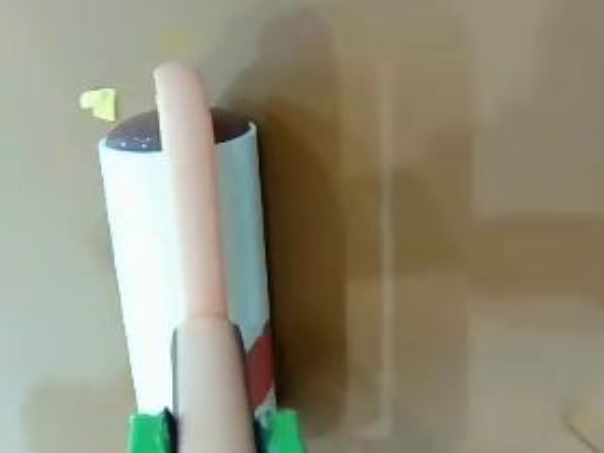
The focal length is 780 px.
<question>Depth estimate for pixel [391, 31], please. Reply in plain English.</question>
<answer>Estimated at 183 millimeters.</answer>
<question>Depth estimate for pixel [126, 89], please. Reply in plain English.</question>
<answer>Estimated at 283 millimeters.</answer>
<question>Depth estimate for pixel [477, 393], please. Reply in plain English.</question>
<answer>Estimated at 189 millimeters.</answer>
